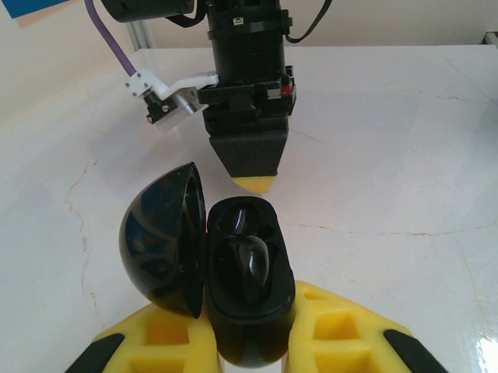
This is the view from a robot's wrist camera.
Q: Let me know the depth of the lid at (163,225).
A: 7.4 centimetres
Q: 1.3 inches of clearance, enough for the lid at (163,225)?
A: yes
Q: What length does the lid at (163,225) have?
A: 3.5 centimetres
